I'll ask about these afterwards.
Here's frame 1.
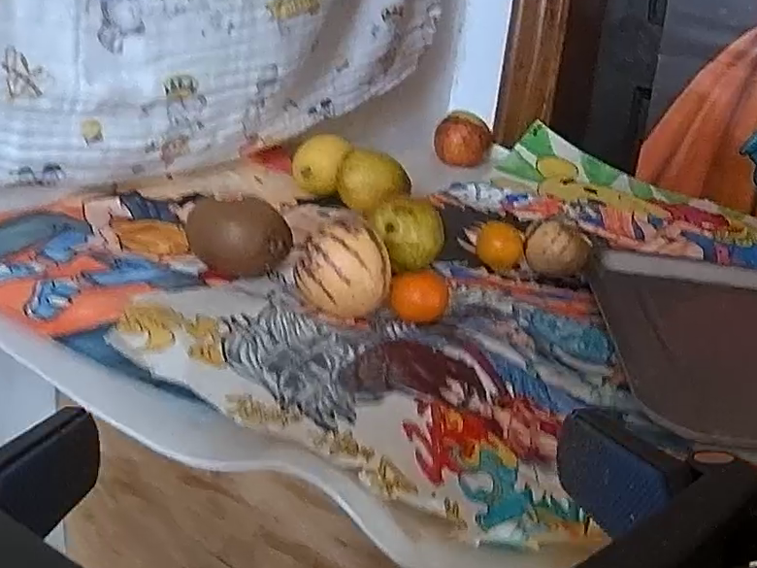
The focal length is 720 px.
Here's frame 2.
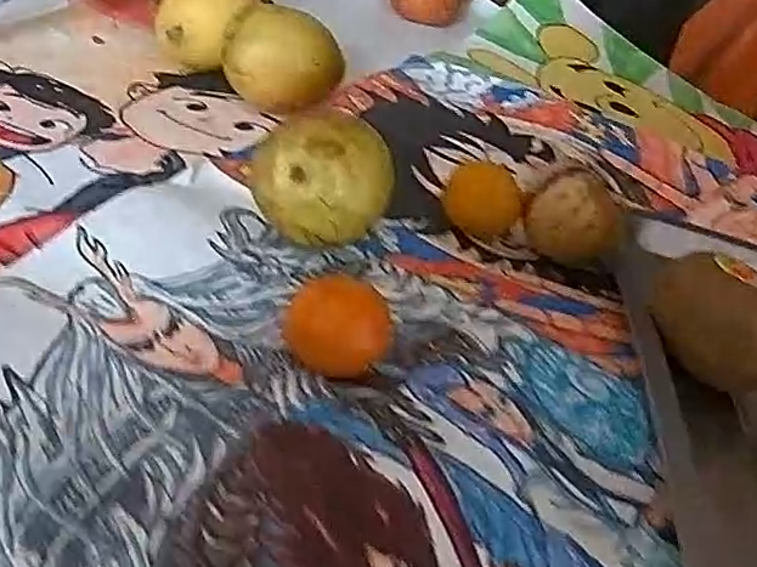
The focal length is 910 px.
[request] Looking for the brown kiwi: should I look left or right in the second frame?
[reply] right
